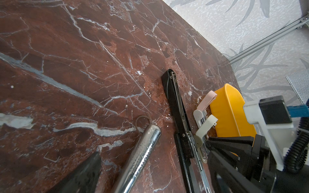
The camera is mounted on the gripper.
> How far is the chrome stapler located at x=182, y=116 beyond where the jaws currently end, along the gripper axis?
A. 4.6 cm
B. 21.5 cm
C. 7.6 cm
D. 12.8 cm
D
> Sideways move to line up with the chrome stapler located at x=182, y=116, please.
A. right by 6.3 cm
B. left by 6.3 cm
A
